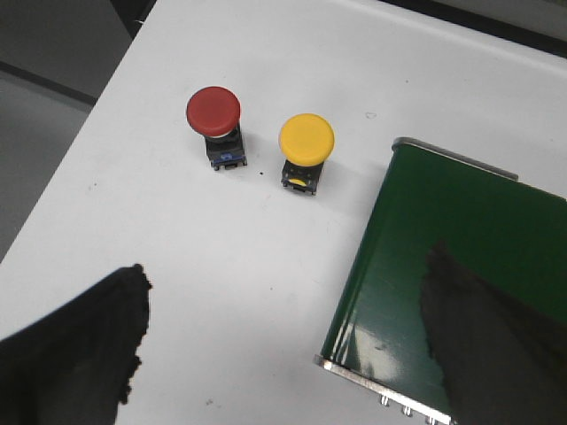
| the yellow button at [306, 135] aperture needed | 3.7 centimeters |
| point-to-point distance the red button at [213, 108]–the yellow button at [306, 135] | 6.8 centimeters |
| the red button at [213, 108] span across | 3.8 centimeters |
